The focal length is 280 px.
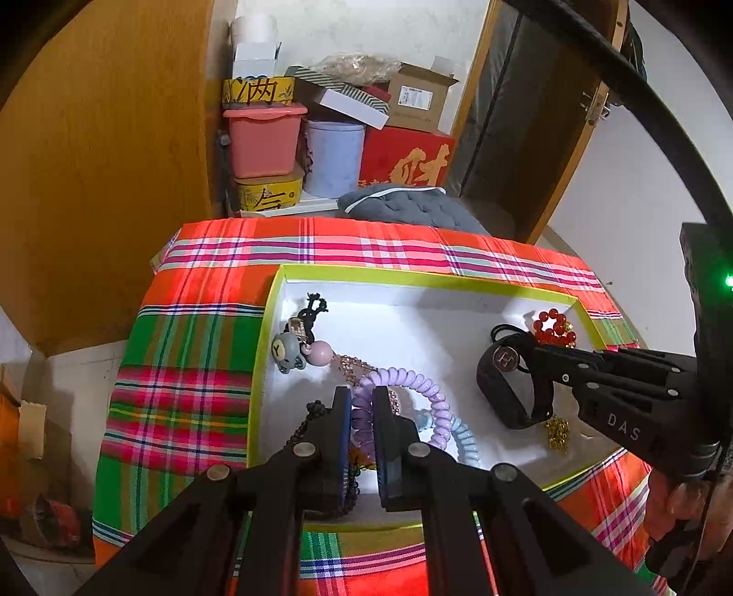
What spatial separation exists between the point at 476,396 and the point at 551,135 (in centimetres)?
193.9

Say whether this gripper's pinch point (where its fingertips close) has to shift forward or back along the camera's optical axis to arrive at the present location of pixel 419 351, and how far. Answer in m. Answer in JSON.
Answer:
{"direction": "forward", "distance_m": 0.058}

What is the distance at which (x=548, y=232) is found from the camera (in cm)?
161.1

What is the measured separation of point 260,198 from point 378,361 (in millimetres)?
709

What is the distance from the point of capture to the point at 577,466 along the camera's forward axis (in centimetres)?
14.3

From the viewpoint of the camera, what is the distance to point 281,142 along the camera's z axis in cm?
62.8

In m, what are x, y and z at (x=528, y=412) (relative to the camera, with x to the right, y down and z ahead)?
(0.119, 0.066, 0.170)

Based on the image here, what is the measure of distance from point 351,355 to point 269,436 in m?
0.07

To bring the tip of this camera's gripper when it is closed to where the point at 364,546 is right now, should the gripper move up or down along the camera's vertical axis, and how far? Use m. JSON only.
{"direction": "down", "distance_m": 0.077}

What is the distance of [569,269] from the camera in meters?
0.33

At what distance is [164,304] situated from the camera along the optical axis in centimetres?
17.6

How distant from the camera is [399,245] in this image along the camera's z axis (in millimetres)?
263

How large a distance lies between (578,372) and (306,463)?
0.495 feet

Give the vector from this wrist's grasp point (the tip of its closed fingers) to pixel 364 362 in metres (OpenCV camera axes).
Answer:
(0.001, -0.009, 0.040)

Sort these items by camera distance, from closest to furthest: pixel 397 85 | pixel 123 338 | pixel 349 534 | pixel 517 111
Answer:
pixel 349 534, pixel 123 338, pixel 397 85, pixel 517 111

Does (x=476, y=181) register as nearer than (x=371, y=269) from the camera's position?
No

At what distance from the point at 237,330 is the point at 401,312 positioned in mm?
117

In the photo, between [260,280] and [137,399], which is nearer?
[137,399]

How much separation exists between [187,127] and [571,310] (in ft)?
2.04

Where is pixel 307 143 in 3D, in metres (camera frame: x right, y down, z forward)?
(-0.173, -0.542, 0.728)

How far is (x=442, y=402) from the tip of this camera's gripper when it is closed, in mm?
40

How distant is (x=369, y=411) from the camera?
125mm

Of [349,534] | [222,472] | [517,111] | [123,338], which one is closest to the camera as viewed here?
[222,472]

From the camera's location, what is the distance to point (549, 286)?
0.28 meters

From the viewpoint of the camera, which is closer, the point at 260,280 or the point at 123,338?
the point at 260,280

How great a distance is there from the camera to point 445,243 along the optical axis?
0.29 meters

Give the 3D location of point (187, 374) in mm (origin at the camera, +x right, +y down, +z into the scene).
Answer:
(-109, 33, 148)
